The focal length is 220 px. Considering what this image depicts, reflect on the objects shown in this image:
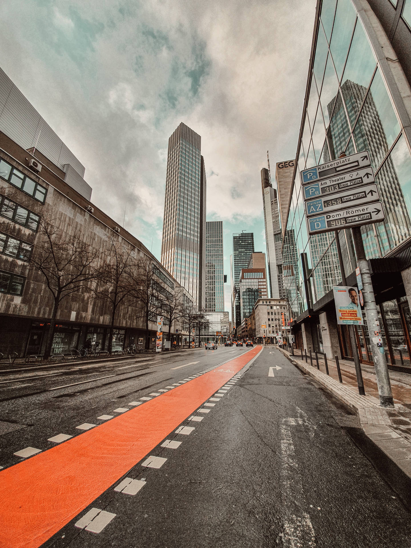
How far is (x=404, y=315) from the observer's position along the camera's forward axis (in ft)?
35.6

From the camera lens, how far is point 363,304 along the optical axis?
6.12m

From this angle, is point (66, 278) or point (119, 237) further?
point (119, 237)

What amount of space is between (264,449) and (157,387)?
17.0 ft

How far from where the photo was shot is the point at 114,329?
3309 centimetres

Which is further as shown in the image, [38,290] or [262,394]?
[38,290]

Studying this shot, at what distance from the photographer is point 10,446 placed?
3.57m

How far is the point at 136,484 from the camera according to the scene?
2.67 meters

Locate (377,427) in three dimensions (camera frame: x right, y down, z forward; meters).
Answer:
(3.53, 3.16, 4.50)

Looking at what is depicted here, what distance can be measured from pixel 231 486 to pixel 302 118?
27085mm

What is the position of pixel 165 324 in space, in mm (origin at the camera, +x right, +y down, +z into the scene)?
(-10155, 13015, 56219)

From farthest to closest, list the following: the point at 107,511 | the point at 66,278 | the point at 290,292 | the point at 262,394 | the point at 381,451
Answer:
the point at 290,292
the point at 66,278
the point at 262,394
the point at 381,451
the point at 107,511

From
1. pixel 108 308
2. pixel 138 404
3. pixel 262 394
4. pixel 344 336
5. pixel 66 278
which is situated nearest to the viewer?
pixel 138 404

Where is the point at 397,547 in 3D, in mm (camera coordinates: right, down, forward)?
(1684, 2394, 1917)

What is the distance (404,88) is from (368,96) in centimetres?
189

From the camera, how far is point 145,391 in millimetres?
7387

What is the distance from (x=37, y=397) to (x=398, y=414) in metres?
9.51

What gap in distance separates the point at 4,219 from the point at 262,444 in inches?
927

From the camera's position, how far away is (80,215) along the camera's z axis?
25.7 m

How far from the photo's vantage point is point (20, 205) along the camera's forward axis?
19141mm

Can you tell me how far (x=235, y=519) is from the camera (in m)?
2.18

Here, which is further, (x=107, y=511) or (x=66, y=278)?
(x=66, y=278)

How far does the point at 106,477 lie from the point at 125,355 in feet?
87.8
